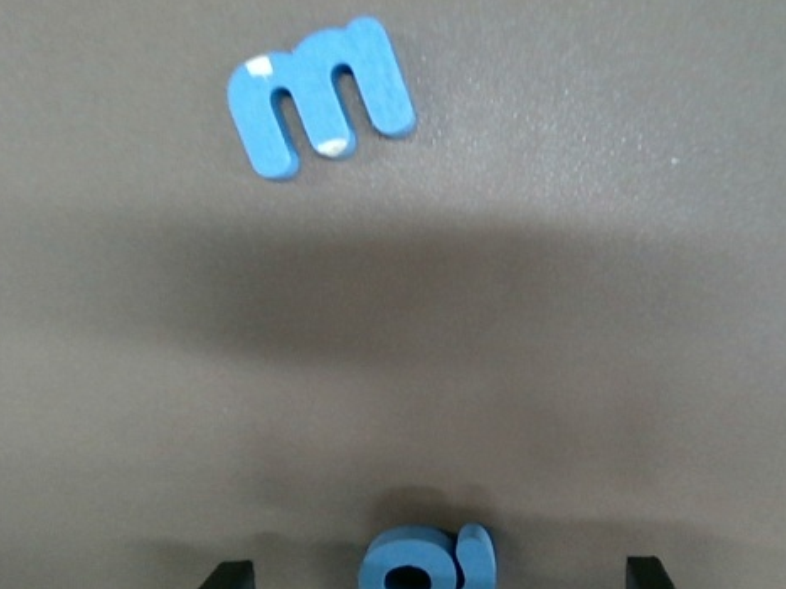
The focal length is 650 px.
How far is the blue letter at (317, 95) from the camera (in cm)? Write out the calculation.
Real size ~ 2.3 cm
Edge pixels: (299, 45), (339, 156)
Apparent size = sqrt((339 - 299)**2 + (156 - 45)**2) = 118 px
Depth = focal length * real size / apparent size = 650 * 2.3 / 118 = 12.7 cm
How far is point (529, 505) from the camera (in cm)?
16.0
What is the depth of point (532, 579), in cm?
16.4
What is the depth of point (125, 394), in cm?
15.4
